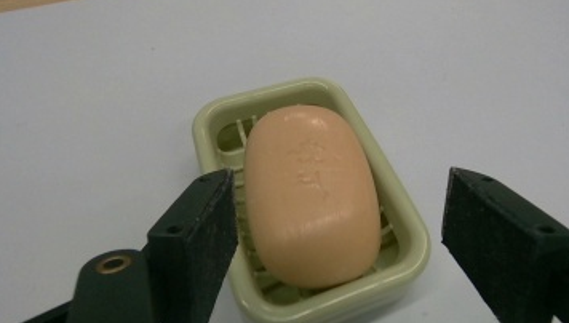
Operator: Guess how far the soap dish at pixel column 413, row 239 is from the lens. Measure in mm. Roughly is fine.
Robot: 142 millimetres
Operator: depth of the spot at column 253, row 162
Measure in mm. Roughly is fine.
Robot: 153 millimetres
Operator: Measured from the camera, is the spot at column 517, row 247 farther than the spot at column 413, row 127?
Robot: no
Operator: If I'm looking through this camera, how far away is the spot at column 133, row 85? Measure in mm. Roughly is fine.
Robot: 244 millimetres
Operator: Which is at a greater distance from the camera, the spot at column 163, row 104 or the spot at column 144, row 184?
Robot: the spot at column 163, row 104
Operator: What's the depth to the spot at column 550, row 58? Measure in mm. Roughly is fine.
Robot: 251 millimetres
Operator: How far are the spot at column 550, row 58 and the soap dish at pixel column 413, row 239 from each other? Measure in mm. Roughly is fine.
Robot: 213 millimetres
